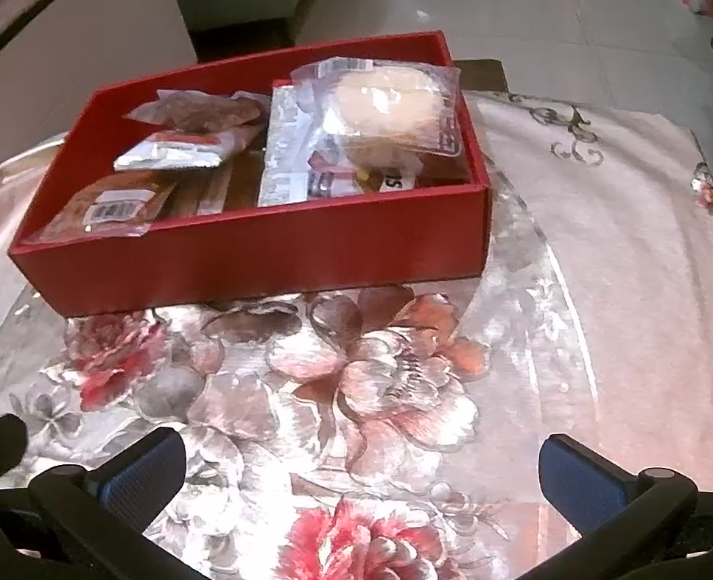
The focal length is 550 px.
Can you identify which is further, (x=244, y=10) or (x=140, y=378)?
(x=244, y=10)

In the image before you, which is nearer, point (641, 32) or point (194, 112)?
point (194, 112)

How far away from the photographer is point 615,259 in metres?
0.311

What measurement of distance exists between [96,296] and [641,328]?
0.329 m

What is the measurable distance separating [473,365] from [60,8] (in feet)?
1.969

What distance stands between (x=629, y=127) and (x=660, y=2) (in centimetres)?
105.0

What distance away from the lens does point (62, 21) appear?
0.526 m

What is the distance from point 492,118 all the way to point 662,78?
28.16 inches

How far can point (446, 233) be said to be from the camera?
0.287 metres

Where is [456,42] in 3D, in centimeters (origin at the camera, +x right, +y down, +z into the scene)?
(19.8, -49.9, 101.5)

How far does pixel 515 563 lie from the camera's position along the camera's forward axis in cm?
22.0

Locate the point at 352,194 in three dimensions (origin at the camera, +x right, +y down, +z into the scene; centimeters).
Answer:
(-0.2, -5.0, 28.6)

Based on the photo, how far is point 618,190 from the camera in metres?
0.345

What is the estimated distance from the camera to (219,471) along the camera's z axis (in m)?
0.266

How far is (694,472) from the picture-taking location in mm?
228

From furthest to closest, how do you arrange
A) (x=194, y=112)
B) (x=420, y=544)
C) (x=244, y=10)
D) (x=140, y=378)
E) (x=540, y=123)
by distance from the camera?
1. (x=244, y=10)
2. (x=540, y=123)
3. (x=194, y=112)
4. (x=140, y=378)
5. (x=420, y=544)

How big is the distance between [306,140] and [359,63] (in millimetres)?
65

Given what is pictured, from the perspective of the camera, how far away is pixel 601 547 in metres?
0.064

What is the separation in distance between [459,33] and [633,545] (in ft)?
3.734

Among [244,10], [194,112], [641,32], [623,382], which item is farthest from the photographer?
[641,32]

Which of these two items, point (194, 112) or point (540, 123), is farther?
point (540, 123)

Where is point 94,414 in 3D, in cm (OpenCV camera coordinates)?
(-15.6, 7.3, 29.5)

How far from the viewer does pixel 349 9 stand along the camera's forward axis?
1170 mm
